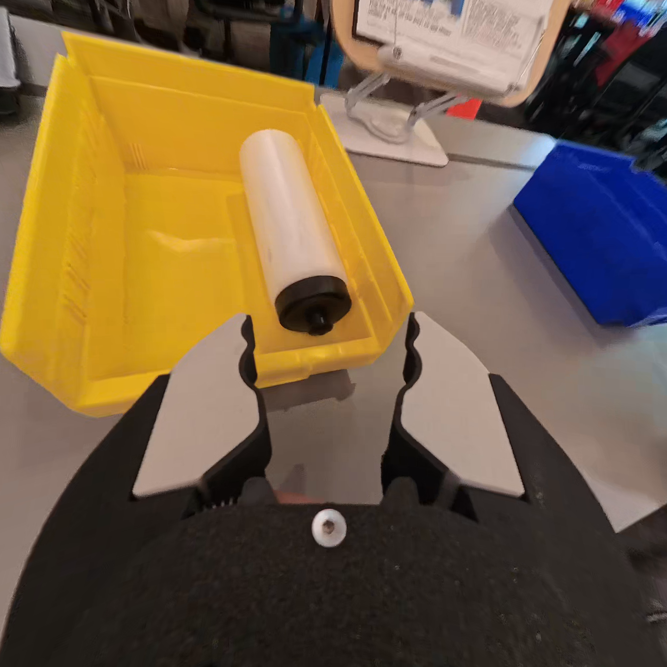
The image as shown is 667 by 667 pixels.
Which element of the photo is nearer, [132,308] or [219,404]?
[219,404]

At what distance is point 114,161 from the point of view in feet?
0.889

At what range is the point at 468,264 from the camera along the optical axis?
1.307 ft

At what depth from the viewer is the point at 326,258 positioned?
9.07 inches

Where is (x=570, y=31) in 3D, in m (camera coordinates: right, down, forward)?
(2.697, -3.431, 3.178)

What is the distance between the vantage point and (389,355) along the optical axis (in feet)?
0.952

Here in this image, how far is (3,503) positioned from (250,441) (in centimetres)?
21.7

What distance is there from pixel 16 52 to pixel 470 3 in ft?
1.835

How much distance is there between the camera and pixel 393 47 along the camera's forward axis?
0.321 metres

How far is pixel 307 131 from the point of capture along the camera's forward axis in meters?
0.317

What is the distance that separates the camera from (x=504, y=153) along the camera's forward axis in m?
0.616

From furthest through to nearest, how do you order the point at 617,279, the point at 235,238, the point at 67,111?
1. the point at 617,279
2. the point at 235,238
3. the point at 67,111

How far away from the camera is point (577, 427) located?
12.33 inches

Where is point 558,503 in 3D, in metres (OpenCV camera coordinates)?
(0.045, 0.034, 0.056)

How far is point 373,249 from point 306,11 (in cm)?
329.2

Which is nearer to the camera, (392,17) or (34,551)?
(34,551)

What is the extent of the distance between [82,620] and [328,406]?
21.2 centimetres

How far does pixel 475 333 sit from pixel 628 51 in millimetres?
3099

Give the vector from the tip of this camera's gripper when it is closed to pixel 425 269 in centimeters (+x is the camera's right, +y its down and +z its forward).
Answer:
(12.2, -7.5, 22.5)

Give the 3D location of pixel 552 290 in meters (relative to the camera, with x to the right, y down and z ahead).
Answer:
(0.330, -0.064, 0.423)

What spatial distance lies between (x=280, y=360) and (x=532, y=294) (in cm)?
39.2

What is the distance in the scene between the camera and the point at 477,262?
1.331ft

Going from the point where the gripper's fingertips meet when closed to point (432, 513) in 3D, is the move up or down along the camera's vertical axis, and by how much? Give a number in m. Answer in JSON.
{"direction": "down", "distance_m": 0.042}

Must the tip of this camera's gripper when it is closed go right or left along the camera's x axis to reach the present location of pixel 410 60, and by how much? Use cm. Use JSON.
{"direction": "right", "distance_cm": 9.3}

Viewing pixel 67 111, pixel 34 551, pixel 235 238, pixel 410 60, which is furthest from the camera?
pixel 410 60

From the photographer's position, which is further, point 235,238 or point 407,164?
point 407,164

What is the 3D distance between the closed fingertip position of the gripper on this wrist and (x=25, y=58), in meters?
0.539
